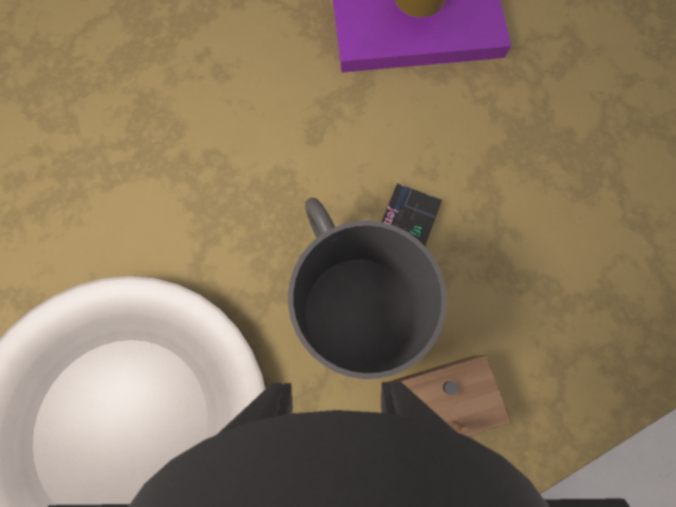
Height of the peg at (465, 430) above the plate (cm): 2.4 centimetres
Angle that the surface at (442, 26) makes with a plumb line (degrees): 90 deg
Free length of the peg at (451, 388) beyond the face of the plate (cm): 0.7 centimetres
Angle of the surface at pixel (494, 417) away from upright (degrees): 90 deg
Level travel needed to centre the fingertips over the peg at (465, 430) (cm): 8.6 centimetres
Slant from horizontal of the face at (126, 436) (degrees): 0 deg
